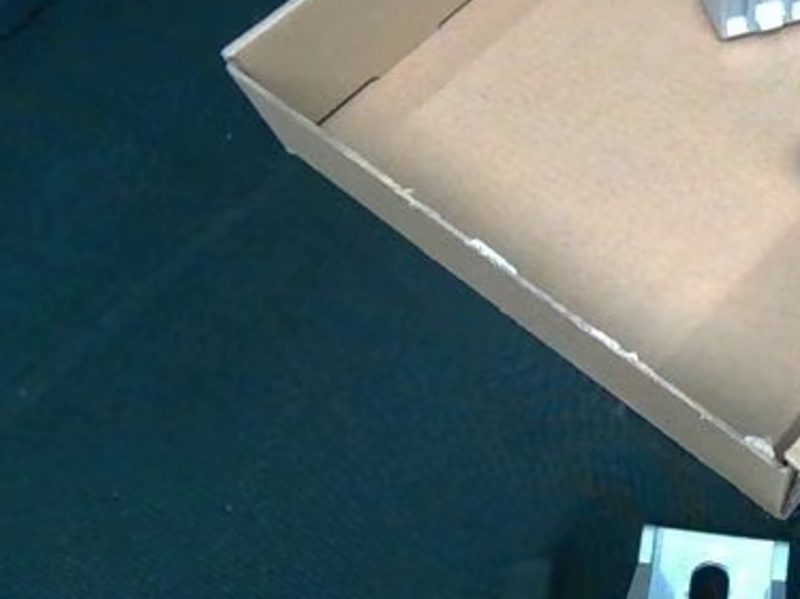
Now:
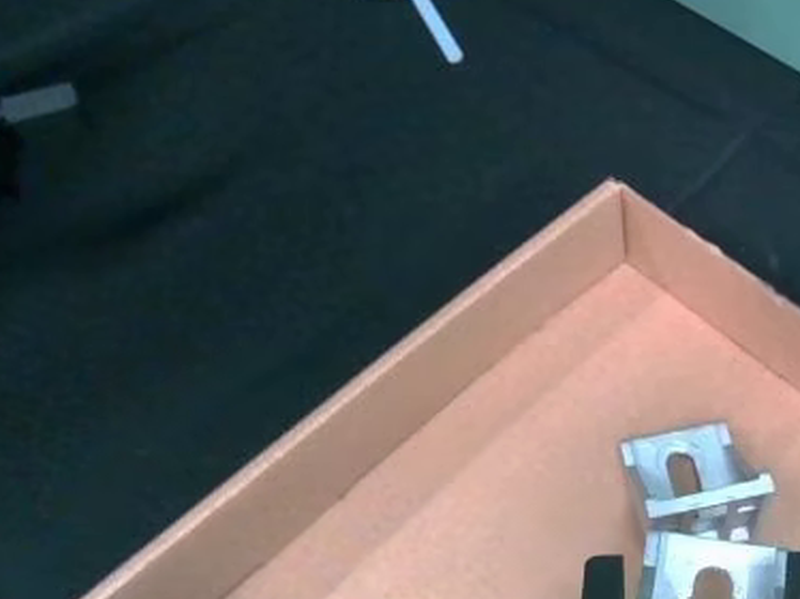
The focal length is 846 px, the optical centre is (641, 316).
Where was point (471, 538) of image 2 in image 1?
[560, 42]
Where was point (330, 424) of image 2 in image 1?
out of view
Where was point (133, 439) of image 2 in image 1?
[250, 9]
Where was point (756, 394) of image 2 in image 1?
out of view
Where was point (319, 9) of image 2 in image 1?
out of view
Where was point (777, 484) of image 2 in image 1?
out of view
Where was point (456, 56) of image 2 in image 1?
out of view
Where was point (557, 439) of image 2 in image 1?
out of view
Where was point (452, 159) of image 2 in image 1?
out of view
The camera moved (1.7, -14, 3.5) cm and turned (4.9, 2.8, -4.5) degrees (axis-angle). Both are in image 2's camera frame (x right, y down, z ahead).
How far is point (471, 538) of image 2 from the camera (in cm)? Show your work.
Match in image 1: (560, 42)
Lens distortion: small
Without the rotation = (560, 42) rotated by (-4.9, -2.8, 4.5) degrees = (539, 112)
Disparity in y = 112 - 538 = -426 px
Pixels from centre = 112 - 316 = -204 px
Depth = (focal length × move down - pixels from centre × move ahead) / disparity = (846 × (-14) - (-204) × 3.5) / (-426) = (-11844 - (-714)) / (-426) = -11130 / (-426) = 26.1 cm
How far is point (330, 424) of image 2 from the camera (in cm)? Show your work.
Match in image 1: out of view, so can't triangulate
Estimated depth ≈ 24.1 cm
